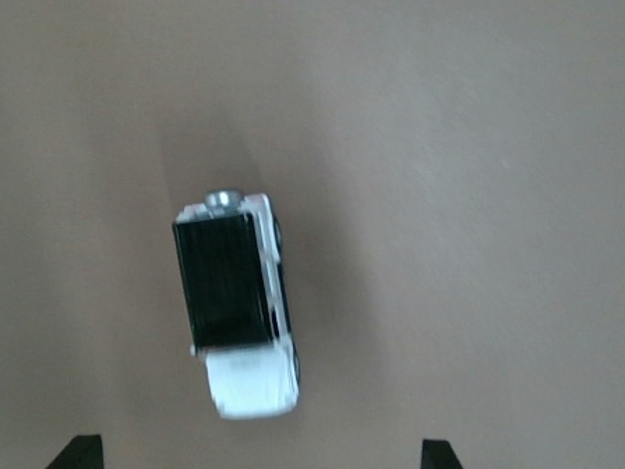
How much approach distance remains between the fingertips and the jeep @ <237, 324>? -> About 0.091 m.
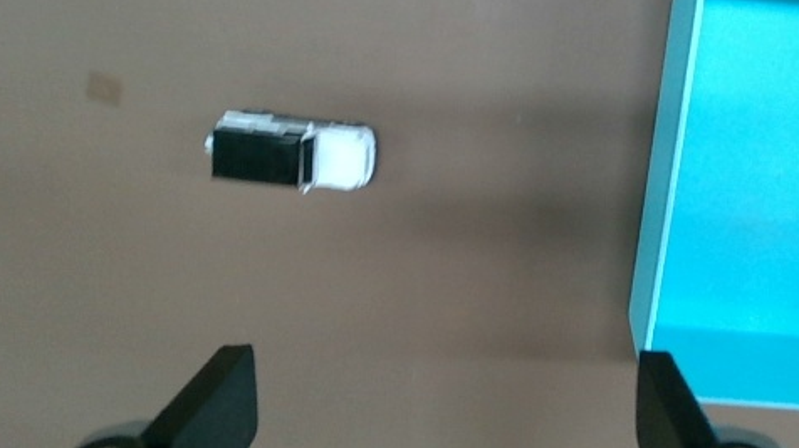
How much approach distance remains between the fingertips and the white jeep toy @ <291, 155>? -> About 0.312 m.
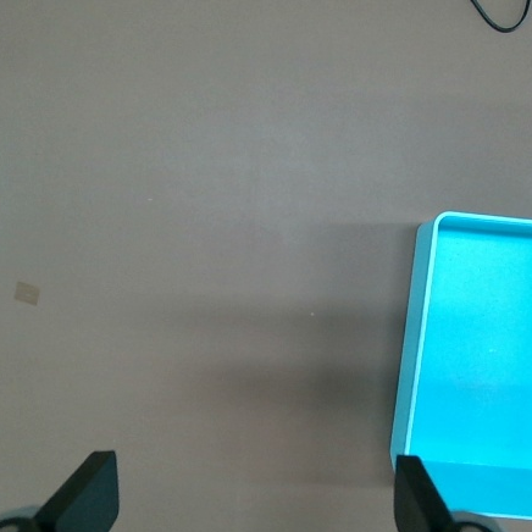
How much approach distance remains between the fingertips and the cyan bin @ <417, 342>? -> About 0.328 m.
